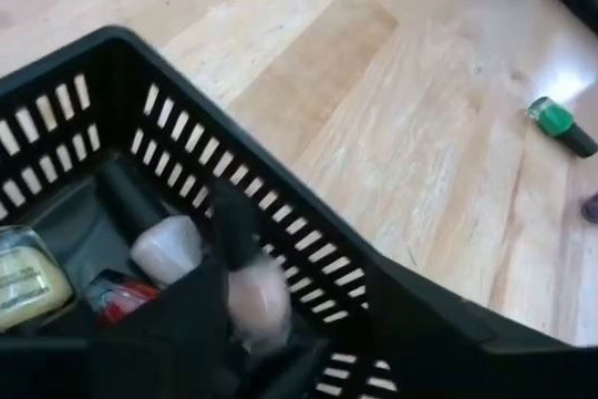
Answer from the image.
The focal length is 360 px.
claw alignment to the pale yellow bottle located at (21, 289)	3.2 inches left / 0.2 inches down
